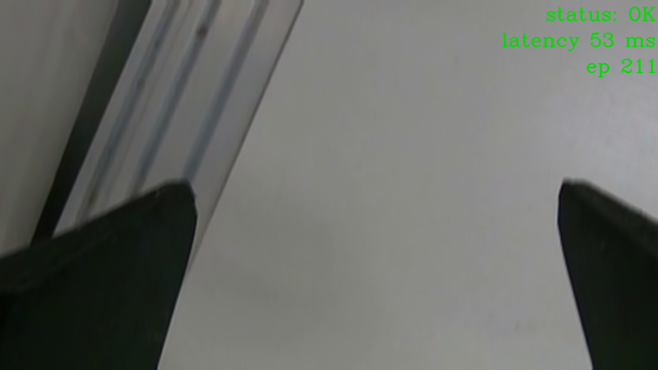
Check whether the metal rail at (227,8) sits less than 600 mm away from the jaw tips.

yes

